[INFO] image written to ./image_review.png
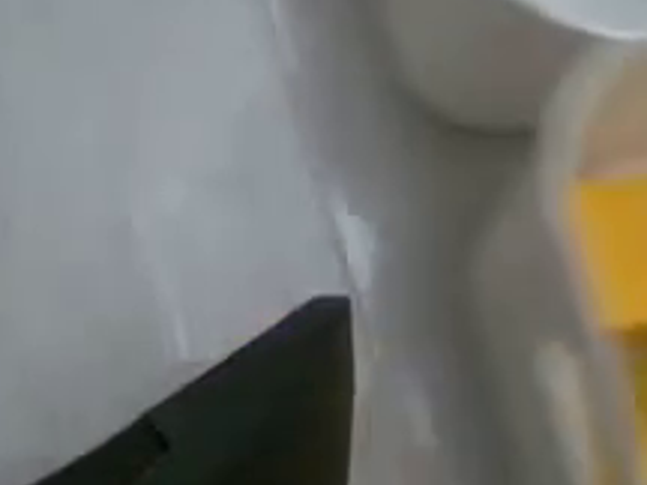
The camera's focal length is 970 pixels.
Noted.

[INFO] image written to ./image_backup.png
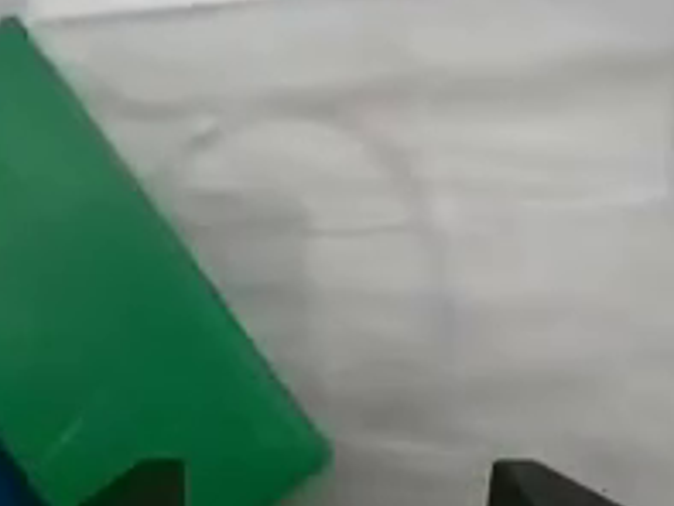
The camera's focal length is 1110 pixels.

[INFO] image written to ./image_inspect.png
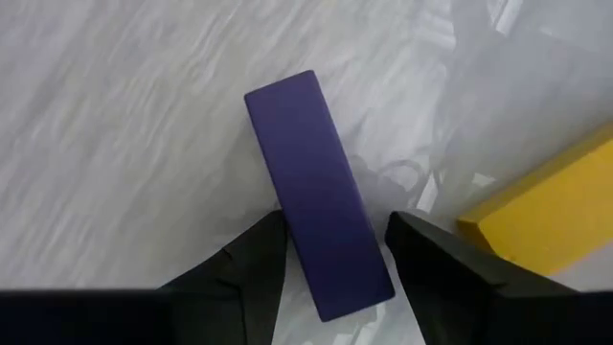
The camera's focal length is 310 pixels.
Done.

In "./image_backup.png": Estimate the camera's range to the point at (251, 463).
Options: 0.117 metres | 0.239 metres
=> 0.117 metres
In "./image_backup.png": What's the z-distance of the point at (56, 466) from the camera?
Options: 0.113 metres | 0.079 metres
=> 0.113 metres
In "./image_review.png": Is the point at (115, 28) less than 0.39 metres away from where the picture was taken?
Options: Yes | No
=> Yes
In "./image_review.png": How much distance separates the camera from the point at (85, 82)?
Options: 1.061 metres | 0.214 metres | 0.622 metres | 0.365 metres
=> 0.214 metres
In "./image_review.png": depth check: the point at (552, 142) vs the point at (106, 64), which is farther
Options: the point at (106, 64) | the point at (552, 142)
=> the point at (106, 64)
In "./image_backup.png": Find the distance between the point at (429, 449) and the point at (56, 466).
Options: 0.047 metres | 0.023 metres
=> 0.047 metres
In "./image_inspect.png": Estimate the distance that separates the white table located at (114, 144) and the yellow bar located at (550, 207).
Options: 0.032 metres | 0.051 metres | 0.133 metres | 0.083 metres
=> 0.133 metres
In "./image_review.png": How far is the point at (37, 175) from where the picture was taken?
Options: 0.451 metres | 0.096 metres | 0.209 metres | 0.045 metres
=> 0.209 metres
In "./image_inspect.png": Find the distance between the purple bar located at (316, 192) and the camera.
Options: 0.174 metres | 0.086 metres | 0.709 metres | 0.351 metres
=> 0.086 metres
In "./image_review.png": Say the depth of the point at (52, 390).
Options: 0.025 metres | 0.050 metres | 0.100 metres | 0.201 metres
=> 0.201 metres
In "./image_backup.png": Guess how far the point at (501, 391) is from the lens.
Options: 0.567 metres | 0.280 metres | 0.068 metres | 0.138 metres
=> 0.138 metres
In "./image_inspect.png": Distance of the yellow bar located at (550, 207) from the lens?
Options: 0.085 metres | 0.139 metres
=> 0.085 metres
